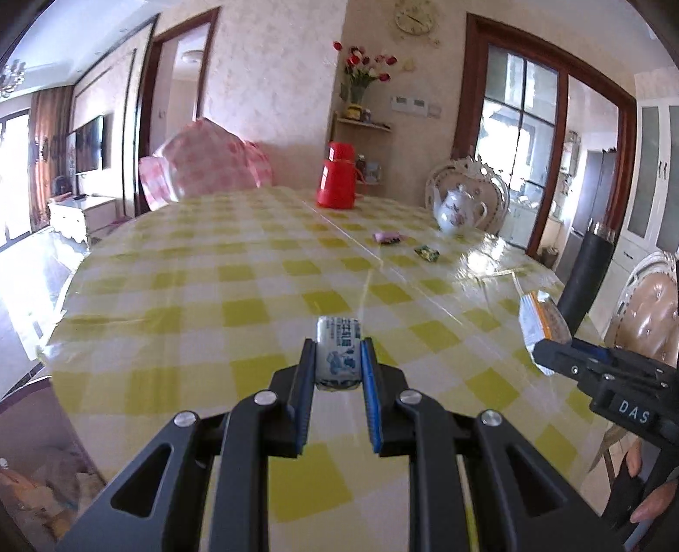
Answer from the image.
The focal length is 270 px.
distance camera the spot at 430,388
about 25.4 cm
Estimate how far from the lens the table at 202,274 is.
about 40.0 cm
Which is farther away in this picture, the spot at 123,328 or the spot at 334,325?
the spot at 123,328
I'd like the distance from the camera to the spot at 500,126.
about 145.2 cm
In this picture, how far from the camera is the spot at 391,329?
about 34.1 cm
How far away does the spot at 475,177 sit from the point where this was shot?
about 144.0 cm
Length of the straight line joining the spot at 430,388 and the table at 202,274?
about 37.4 cm
